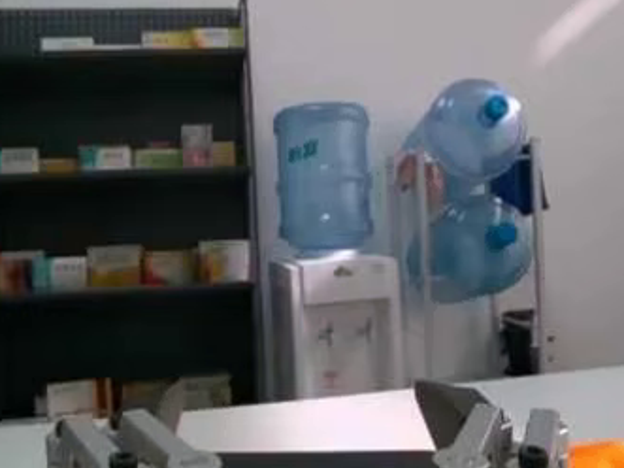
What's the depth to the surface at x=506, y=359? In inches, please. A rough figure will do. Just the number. 82
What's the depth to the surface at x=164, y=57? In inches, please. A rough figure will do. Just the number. 65
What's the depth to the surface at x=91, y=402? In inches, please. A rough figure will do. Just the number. 68
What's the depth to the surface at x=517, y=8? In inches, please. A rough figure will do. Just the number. 83
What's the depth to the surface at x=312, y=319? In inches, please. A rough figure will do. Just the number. 63
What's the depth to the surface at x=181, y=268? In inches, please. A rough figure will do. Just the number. 71
